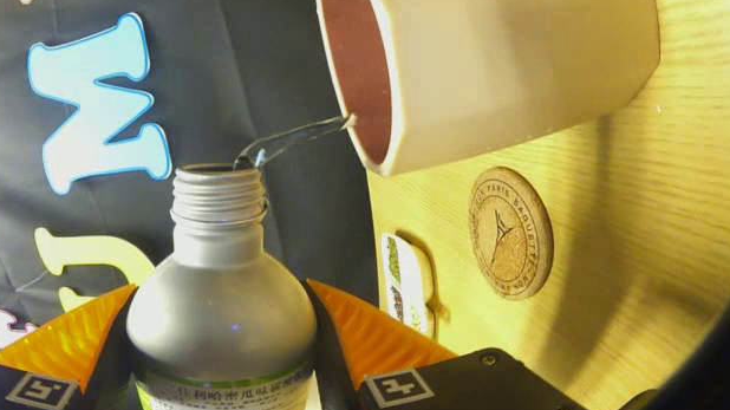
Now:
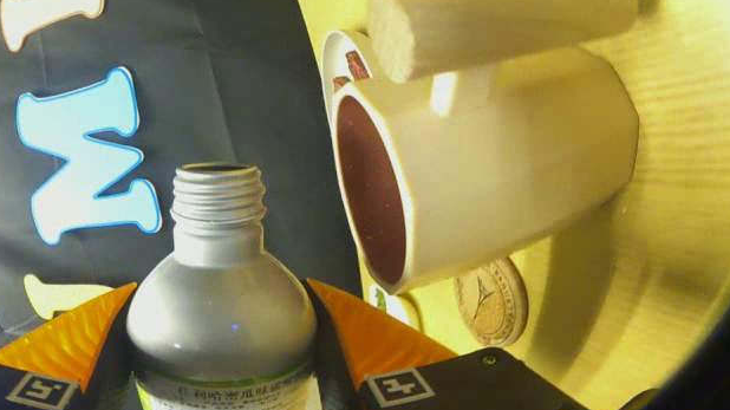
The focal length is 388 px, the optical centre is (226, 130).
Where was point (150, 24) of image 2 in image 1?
out of view
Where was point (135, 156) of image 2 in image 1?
[145, 100]
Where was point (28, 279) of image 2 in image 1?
[39, 233]
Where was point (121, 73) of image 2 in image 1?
[131, 19]
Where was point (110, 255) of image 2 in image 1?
[119, 204]
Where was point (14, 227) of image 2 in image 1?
[26, 179]
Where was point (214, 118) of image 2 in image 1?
[225, 62]
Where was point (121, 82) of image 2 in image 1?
[131, 27]
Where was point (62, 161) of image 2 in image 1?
[72, 107]
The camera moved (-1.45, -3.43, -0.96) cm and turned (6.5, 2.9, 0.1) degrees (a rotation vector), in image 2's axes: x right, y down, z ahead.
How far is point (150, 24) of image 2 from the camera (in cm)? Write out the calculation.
Match in image 1: out of view, so can't triangulate
Depth by eye ~ 69.1 cm
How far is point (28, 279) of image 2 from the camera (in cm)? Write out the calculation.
Match in image 1: (39, 233)
Lens distortion: too large to triangulate
Depth by eye ~ 71.7 cm
